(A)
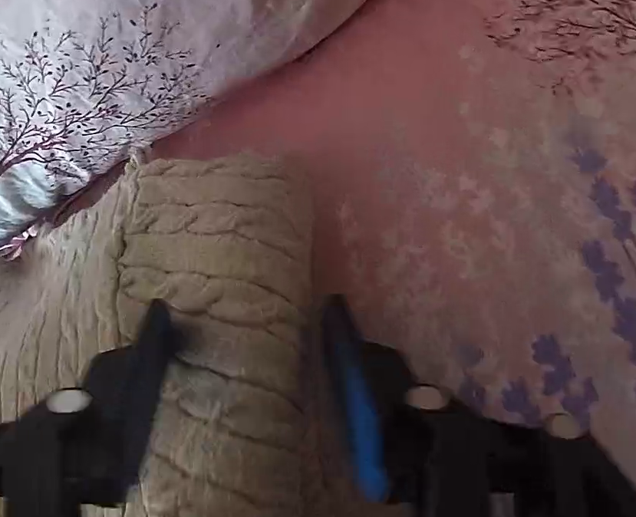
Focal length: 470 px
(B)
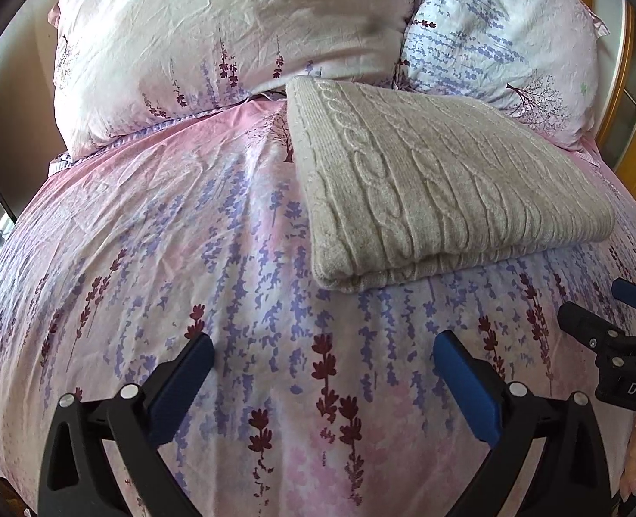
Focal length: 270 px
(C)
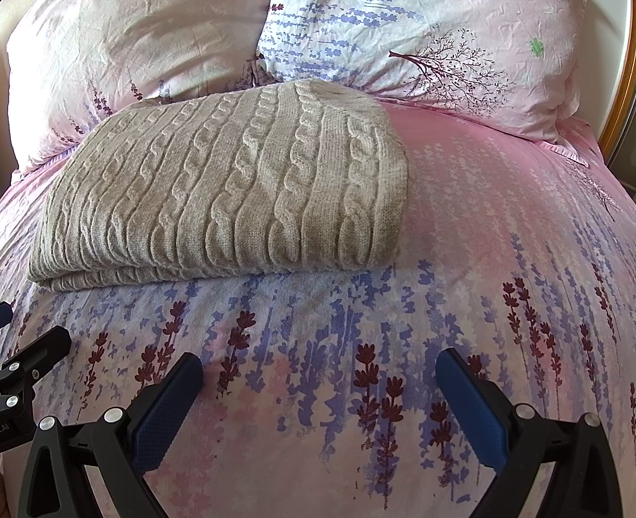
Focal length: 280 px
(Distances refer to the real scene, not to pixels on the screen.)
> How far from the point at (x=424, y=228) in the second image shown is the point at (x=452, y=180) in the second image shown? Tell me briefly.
My estimate is 30 mm.
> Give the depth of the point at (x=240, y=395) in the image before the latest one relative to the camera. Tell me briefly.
98 mm from the camera.
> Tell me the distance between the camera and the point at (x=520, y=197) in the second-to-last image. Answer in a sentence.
The point at (x=520, y=197) in the second-to-last image sits about 108 mm away.
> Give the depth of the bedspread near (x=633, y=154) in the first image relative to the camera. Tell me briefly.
About 114 mm.
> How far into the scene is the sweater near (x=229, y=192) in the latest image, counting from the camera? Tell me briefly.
It's 114 mm away.
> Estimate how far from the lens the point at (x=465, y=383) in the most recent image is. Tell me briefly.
It's roughly 79 mm from the lens.
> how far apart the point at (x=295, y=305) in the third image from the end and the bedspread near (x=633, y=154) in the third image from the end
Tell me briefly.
About 110 mm.
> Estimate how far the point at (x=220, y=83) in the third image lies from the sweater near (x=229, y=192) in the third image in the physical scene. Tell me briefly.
Roughly 248 mm.
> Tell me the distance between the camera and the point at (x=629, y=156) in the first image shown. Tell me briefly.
Depth: 114 mm.
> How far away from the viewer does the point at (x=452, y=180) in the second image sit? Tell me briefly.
It's about 109 mm away.
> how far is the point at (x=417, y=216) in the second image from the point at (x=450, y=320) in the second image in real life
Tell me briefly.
It comes to 56 mm.
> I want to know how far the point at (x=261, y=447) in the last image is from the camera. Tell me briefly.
It's roughly 86 mm from the lens.
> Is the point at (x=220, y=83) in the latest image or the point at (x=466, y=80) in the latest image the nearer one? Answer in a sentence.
That would be the point at (x=466, y=80) in the latest image.
